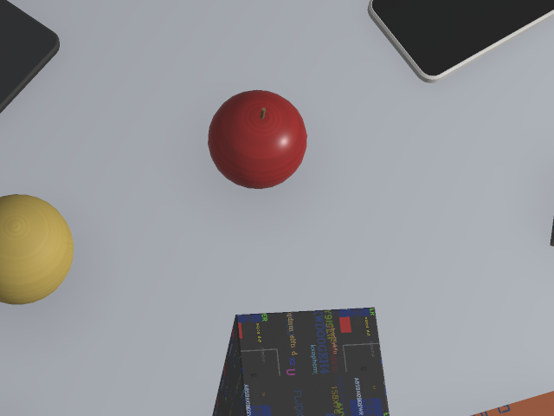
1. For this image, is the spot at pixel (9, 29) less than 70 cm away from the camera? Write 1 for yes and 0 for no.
0
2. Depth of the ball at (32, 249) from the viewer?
87.2 cm.
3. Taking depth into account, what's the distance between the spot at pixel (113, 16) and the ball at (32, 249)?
21.6 cm.
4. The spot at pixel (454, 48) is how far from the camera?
102.9 cm.
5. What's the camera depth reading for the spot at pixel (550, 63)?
104.3 cm.
